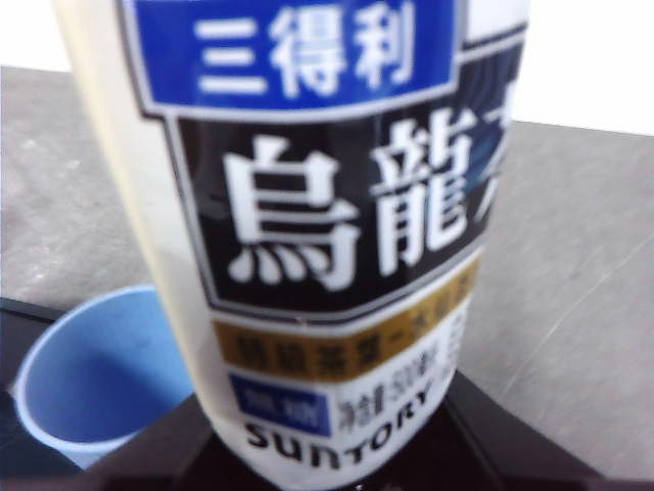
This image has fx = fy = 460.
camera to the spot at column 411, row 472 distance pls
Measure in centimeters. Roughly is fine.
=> 8 cm.
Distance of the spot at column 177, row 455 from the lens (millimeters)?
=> 72 mm.
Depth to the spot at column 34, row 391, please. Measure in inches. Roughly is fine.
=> 7 in.
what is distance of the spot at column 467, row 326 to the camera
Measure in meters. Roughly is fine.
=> 0.34 m.
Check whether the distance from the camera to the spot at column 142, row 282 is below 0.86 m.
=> Yes.
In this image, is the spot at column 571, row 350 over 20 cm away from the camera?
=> Yes.
